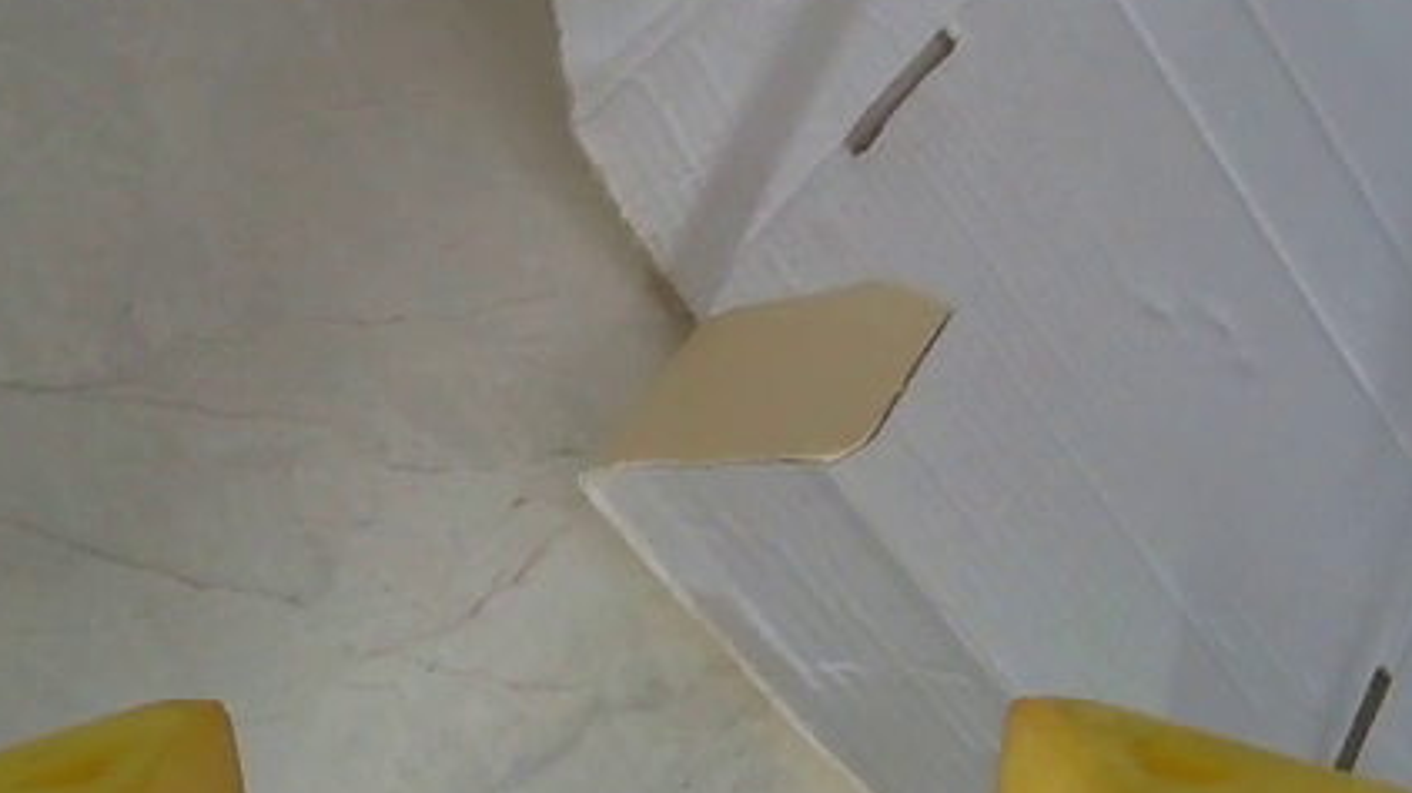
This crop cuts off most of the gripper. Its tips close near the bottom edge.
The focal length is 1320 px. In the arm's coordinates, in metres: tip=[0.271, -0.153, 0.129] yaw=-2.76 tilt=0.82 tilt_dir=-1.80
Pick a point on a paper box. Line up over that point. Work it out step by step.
Paper box: pixel (1129, 172)
Where the gripper would land: (206, 653)
Error right in the image ~ 0.200 m
Error up in the image ~ 0.094 m
Image right, in the arm's axes = (cos(yaw), sin(yaw)) = (cos(-2.76), sin(-2.76)) = (-0.928, -0.372)
Image up, in the arm's axes = (-sin(yaw), cos(yaw)) = (0.372, -0.928)
Move = error right * image right + error up * image up = 0.200 * (-0.928, -0.372) + 0.094 * (0.372, -0.928) = (-0.151, -0.162) m
Goal = tip + move = (0.271, -0.153) + (-0.151, -0.162) = (0.120, -0.315) m
Length of the move = sqrt((-0.151)**2 + (-0.162)**2) = 0.221 m
Lined up already (within 0.02 m)? 0.221 >= 0.02, so no
